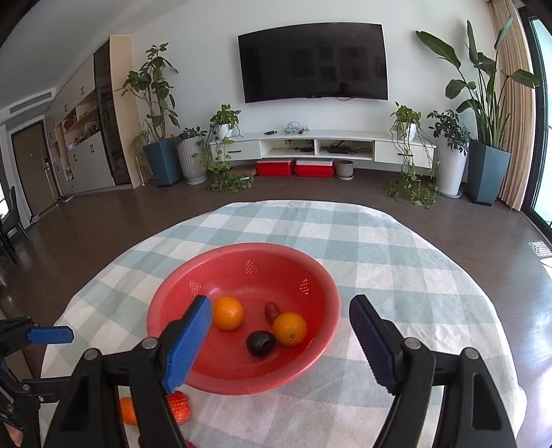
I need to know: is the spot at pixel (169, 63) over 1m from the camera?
Yep.
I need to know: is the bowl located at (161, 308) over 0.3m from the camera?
Nope.
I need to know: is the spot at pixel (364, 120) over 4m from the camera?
Nope.
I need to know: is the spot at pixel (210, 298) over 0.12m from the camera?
Yep.
